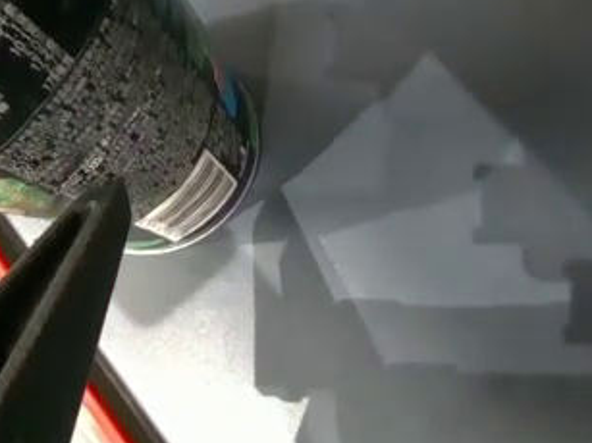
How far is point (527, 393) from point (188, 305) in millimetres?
109

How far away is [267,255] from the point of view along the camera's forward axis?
8.07 inches

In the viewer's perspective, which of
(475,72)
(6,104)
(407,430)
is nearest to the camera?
(6,104)

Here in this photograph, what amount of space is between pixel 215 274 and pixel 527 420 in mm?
106

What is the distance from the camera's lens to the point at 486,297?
7.58 inches

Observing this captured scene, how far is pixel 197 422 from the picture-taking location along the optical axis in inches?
7.73

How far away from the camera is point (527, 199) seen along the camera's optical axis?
198mm

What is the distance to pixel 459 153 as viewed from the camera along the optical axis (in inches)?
8.03

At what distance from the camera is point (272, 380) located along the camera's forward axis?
19.6 centimetres

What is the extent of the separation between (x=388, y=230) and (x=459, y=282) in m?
0.028

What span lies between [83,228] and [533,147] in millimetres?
148

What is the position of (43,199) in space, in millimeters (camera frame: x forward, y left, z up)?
(127, 50, 4)

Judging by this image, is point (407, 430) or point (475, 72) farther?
point (475, 72)

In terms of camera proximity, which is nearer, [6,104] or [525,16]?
[6,104]

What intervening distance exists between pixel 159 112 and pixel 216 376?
94mm

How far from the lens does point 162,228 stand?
18.0 centimetres

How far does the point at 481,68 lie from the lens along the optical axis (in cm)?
20.9

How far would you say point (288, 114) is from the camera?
21.5cm

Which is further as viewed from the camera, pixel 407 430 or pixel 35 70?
pixel 407 430

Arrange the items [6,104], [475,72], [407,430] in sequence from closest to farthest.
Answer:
[6,104] < [407,430] < [475,72]

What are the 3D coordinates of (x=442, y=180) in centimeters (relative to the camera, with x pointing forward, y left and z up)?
(20.3, -4.8, 1.3)

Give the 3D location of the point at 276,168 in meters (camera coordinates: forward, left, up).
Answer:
(0.211, 0.006, 0.018)

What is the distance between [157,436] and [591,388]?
0.133m
